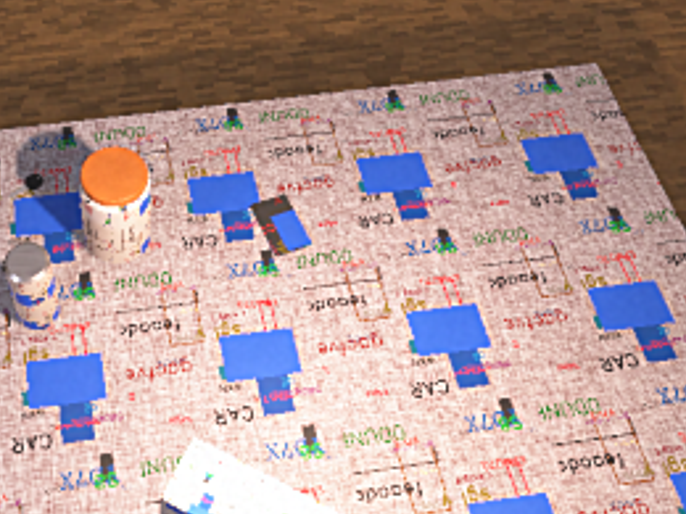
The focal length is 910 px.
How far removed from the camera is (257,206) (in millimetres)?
1224

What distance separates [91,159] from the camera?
1.039 meters

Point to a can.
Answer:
(32, 285)

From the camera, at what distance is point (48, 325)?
1.077 m

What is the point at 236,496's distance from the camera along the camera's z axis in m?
0.676

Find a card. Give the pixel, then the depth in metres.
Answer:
(280, 225), 1.217 metres

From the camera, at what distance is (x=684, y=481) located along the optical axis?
1.150m

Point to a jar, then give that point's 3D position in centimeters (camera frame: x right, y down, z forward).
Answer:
(114, 204), at (-26.3, -6.1, 102.2)

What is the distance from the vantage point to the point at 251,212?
4.002 feet
